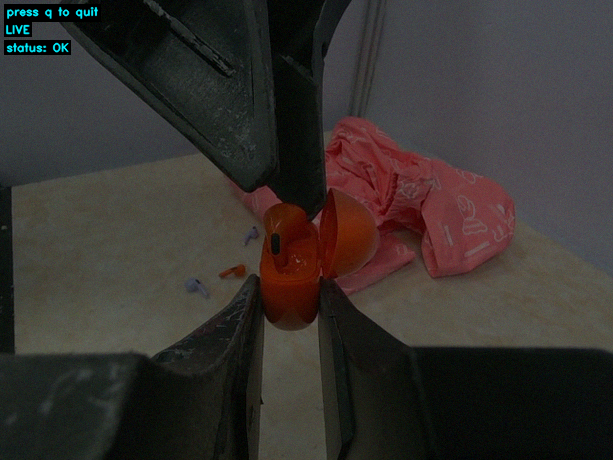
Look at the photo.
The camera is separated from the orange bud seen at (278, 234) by 12 centimeters.
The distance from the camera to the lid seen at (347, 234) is 12 centimeters.
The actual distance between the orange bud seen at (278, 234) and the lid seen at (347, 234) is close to 2 centimeters.
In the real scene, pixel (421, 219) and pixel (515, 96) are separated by 28 centimeters, point to point.
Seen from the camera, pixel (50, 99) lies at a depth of 59 centimeters.
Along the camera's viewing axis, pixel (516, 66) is 58 centimeters out.
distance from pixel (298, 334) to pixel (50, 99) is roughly 55 centimeters
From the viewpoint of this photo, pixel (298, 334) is 41 centimeters away.
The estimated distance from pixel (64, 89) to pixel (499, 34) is 70 centimeters.
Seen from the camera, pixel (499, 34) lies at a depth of 59 centimeters.
